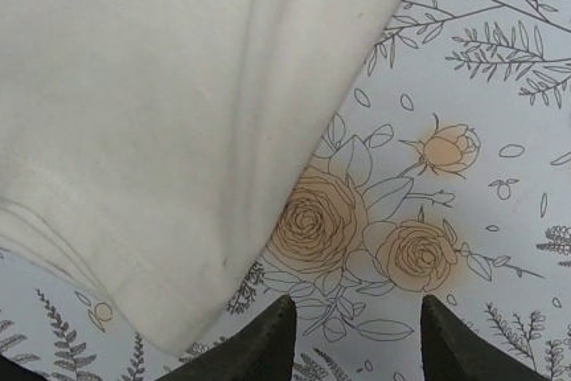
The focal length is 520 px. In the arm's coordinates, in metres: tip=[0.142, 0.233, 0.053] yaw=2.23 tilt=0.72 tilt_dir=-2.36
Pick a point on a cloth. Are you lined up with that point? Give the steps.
Cloth: at (144, 73)
Where the gripper would land if it went straight down: (370, 276)
Gap right in the picture ≈ -0.080 m
Gap up in the picture ≈ 0.072 m
Picture right, in the arm's axes = (cos(yaw), sin(yaw)) = (cos(2.23), sin(2.23)) = (-0.612, 0.790)
Picture up, in the arm's axes = (-sin(yaw), cos(yaw)) = (-0.790, -0.612)
Move = gap right × picture right + gap up × picture up = -0.080 × (-0.612, 0.790) + 0.072 × (-0.790, -0.612) = (-0.008, -0.107) m
Target = tip + move = (0.142, 0.233) + (-0.008, -0.107) = (0.134, 0.126) m
Distance to move = √((-0.008)² + (-0.107)²) = 0.107 m
Lined up (within 0.02 m)? 0.107 ≥ 0.02, so no
